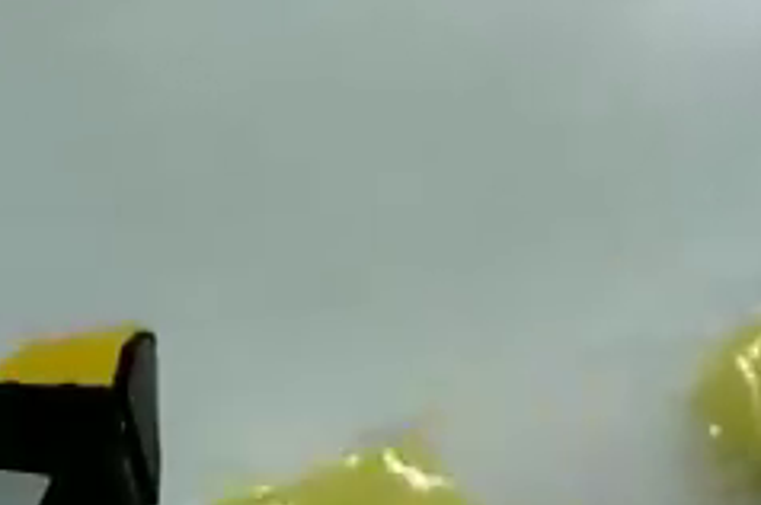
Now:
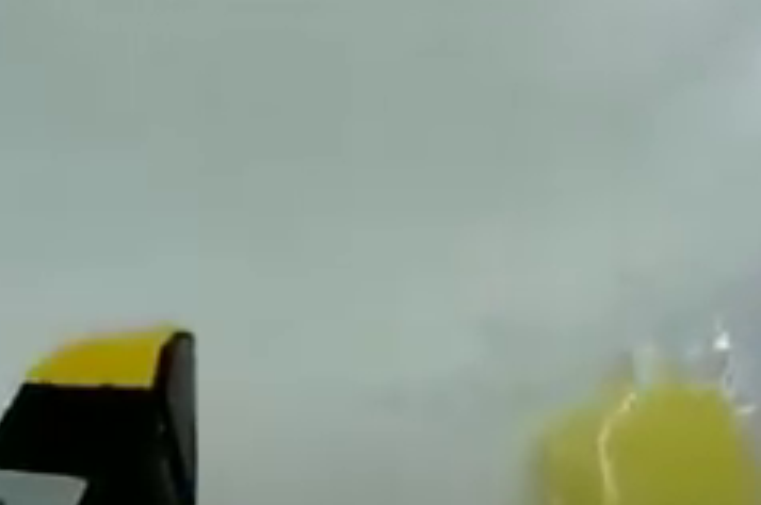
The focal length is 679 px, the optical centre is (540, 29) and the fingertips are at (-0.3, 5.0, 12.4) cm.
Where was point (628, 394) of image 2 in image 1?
[753, 328]
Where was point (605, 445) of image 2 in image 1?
[744, 362]
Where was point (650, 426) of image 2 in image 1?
out of view
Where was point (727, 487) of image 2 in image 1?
out of view
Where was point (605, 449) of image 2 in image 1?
[745, 364]
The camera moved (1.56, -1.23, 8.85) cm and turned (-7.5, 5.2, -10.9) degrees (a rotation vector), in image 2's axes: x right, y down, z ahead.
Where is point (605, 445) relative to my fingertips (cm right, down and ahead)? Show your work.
Same point in image 1: (744, 362)
Lens distortion: significant, but it mostly cancels in the depth
Corrected for the turn = (744, 362) rotated by (7.5, -5.2, 10.9) degrees = (616, 277)
Disparity in y = 277 - 445 = -168 px
Pixels from centre = 277 - 29 = 248 px
Depth = (focal length * move down - pixels from centre * move ahead) / disparity = (679 * (-1.23) - 248 * 8.85) / (-168) = (-835.17 - 2194.8) / (-168) = -3029.97 / (-168) = 18.0 cm
Right of the camera: about 2.0 cm
Down from the camera: about 12.8 cm
Offset = (right, down, depth) - fingertips = (2.0, 12.8, 18.0) - (-0.3, 5.0, 12.4) = (2.3, 7.8, 5.6) cm
If I closed now, would that point be between the fingertips? no
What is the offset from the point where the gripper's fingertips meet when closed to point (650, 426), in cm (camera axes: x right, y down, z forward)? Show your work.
Same point in image 1: out of view, so can't triangulate
Depth: about 19.5 cm
Right of the camera: about 3.7 cm
Down from the camera: about 13.1 cm
Offset = (right, down, depth) - fingertips = (3.7, 13.1, 19.5) - (-0.3, 5.0, 12.4) = (4.0, 8.1, 7.1) cm
If I closed now, would that point be between the fingertips? no
